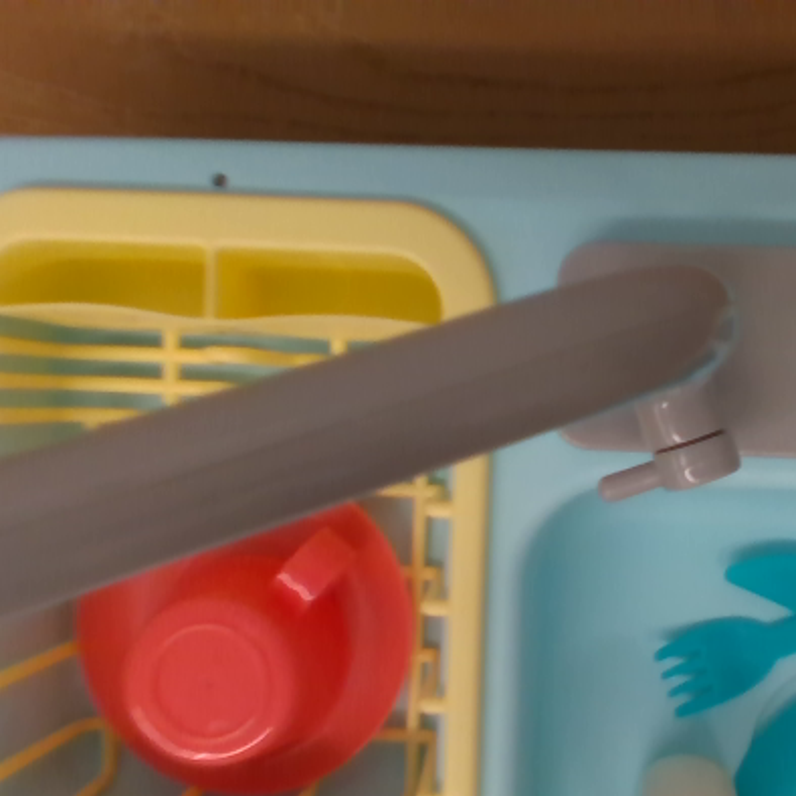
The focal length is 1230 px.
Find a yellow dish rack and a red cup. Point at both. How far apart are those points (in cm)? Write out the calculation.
Yellow dish rack: pixel (93, 308), depth ≈ 32.3 cm
Red cup: pixel (247, 665), depth ≈ 32.7 cm
Gap in the image plane ≈ 10.2 cm
Depth gap = 32.7 - 32.3 = 0.4 cm
Distance = √(gap in the image plane² + depth gap²) = √(10.2² + 0.4²) = 10.2 cm
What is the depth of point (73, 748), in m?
0.371
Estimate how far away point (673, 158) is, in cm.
30.8
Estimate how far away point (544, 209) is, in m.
0.309
